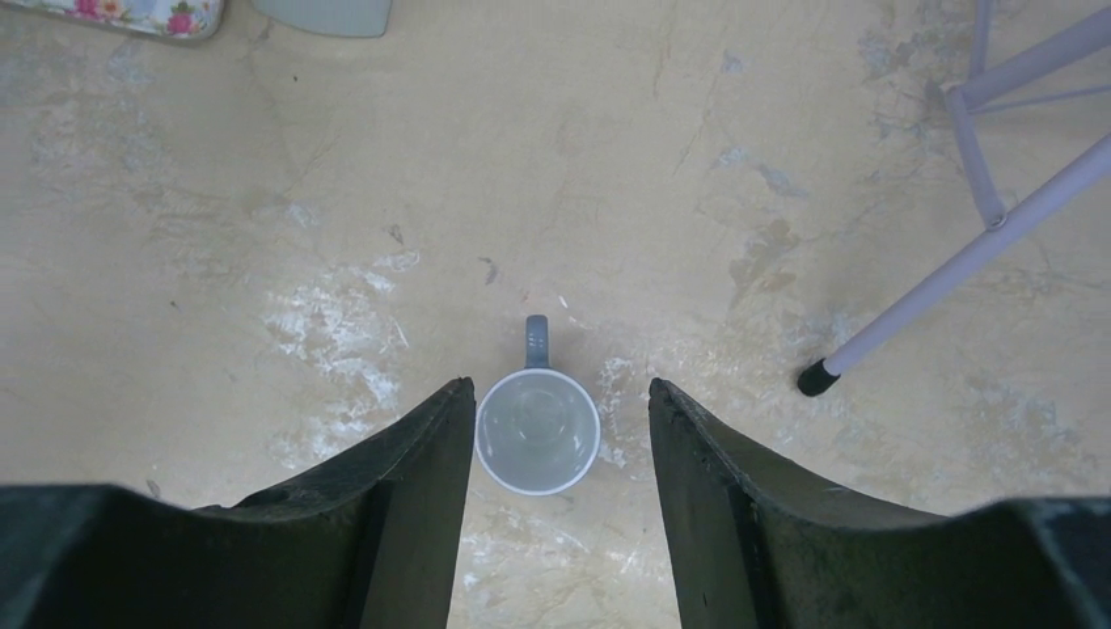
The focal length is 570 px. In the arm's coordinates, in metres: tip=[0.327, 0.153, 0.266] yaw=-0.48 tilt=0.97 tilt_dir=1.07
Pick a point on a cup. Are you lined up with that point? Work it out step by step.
Cup: pixel (537, 431)
Where the gripper would land if it went straight down: (551, 417)
Error right in the picture ≈ -0.007 m
Error up in the picture ≈ -0.008 m
Picture right, in the arm's axes = (cos(yaw), sin(yaw)) = (cos(-0.48), sin(-0.48)) = (0.887, -0.462)
Picture up, in the arm's axes = (-sin(yaw), cos(yaw)) = (0.462, 0.887)
Move = error right × picture right + error up × picture up = -0.007 × (0.887, -0.462) + (-0.008) × (0.462, 0.887) = (-0.010, -0.004) m
New position = tip + move = (0.327, 0.153) + (-0.010, -0.004) = (0.317, 0.149) m
Distance to move = √((-0.010)² + (-0.004)²) = 0.011 m
Lined up (within 0.02 m)? 0.011 < 0.02, so yes
